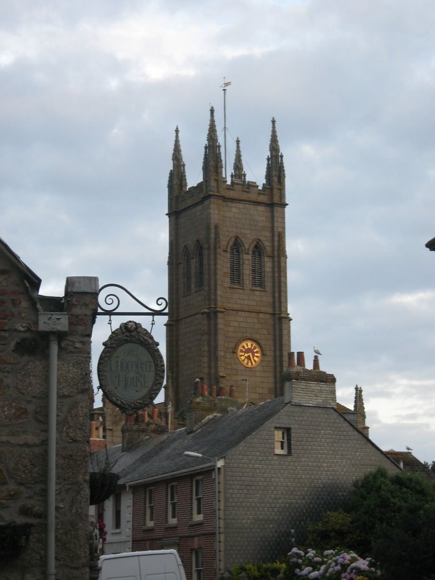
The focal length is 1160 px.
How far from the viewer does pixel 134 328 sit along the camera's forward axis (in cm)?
1178

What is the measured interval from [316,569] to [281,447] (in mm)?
8723

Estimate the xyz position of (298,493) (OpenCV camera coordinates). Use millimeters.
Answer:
(2722, 6843, 38934)

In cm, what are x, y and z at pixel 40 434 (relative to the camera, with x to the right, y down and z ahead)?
(-166, 136, 1088)

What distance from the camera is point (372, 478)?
37.9m

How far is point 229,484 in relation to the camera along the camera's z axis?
1486 inches

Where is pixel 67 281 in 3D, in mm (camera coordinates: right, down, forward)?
(-1461, -82, 11241)

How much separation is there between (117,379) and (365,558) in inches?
930

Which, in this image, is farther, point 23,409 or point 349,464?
point 349,464

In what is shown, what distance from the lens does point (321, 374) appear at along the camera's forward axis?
1586 inches

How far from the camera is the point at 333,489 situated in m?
39.5

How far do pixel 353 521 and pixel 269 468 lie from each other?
11.5ft

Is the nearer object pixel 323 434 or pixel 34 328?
pixel 34 328

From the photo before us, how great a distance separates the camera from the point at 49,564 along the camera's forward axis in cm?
1043

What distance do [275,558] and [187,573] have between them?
320 cm

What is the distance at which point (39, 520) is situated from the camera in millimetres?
10655

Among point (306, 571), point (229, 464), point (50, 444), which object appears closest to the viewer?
point (50, 444)

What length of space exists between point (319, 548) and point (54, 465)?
26.4m

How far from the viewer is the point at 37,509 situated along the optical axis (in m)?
10.7

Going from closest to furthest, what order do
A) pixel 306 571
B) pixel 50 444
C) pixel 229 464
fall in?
pixel 50 444 < pixel 306 571 < pixel 229 464

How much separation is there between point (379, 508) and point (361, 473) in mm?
3967

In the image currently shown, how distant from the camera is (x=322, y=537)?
3659cm

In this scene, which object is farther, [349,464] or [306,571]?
[349,464]
